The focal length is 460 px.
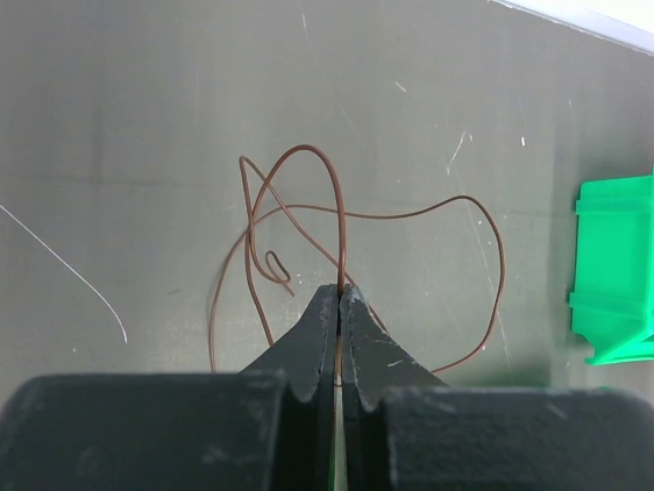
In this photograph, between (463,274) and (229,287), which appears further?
(463,274)

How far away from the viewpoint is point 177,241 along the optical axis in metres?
0.281

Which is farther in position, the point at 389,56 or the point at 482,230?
the point at 482,230

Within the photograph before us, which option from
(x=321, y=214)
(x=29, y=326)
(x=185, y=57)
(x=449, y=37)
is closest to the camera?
(x=29, y=326)

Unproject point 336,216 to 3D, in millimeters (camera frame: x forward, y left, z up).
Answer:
(326, -7, 20)

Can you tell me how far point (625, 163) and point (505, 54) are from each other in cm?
19.5

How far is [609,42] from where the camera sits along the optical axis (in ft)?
1.491

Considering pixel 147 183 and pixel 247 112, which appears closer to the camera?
pixel 147 183

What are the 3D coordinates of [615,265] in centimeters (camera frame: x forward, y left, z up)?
(40.2, -26.0, -1.8)

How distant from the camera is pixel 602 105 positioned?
0.451m

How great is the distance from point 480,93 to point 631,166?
8.76 inches

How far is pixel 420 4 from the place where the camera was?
352mm

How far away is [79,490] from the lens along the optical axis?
0.098 feet

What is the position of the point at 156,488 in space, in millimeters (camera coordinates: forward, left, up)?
(30, 11, -16)

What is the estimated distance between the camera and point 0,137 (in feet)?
0.793

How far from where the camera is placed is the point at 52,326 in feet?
0.835

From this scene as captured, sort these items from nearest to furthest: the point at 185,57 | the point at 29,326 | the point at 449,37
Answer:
the point at 29,326 < the point at 185,57 < the point at 449,37

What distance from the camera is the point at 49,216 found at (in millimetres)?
252

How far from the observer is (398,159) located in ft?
1.141

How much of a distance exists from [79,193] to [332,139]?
0.164m

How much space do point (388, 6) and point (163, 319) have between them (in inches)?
10.88

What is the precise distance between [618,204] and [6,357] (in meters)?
0.472

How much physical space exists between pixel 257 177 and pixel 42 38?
0.140 meters
